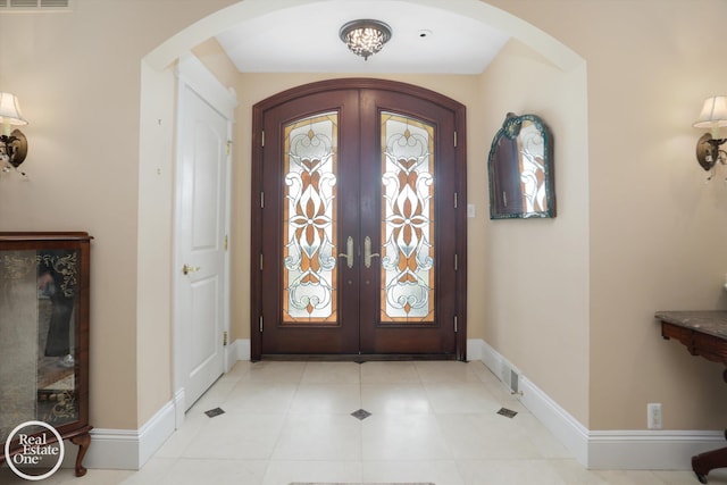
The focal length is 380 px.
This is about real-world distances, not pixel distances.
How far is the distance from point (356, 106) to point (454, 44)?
1010 mm

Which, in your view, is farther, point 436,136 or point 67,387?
point 436,136

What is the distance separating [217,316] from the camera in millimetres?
3217

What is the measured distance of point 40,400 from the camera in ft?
6.00

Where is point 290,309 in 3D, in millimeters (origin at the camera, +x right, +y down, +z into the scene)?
(-696, 636, 3648)

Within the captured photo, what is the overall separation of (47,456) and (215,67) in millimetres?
2688

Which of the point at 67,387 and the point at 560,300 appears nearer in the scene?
the point at 67,387

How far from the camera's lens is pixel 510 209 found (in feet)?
9.36

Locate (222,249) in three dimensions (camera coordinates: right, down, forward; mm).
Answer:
(-1214, 58, 3299)

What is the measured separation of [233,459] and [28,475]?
0.96m

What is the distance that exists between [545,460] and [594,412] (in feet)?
1.18

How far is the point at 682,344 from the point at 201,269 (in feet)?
9.77

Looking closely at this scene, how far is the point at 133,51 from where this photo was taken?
1996 mm

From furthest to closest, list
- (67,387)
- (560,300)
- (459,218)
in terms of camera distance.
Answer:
(459,218) → (560,300) → (67,387)

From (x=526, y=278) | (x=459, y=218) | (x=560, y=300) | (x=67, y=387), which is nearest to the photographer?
(x=67, y=387)

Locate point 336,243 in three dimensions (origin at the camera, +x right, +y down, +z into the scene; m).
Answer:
(-0.25, 0.01, 3.62)

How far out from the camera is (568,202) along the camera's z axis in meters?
2.17

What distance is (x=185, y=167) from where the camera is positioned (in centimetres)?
255

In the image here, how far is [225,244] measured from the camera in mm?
3367

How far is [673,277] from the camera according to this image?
6.47ft

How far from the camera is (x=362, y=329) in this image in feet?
12.0

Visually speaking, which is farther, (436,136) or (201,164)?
(436,136)

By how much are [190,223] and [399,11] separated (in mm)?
2055
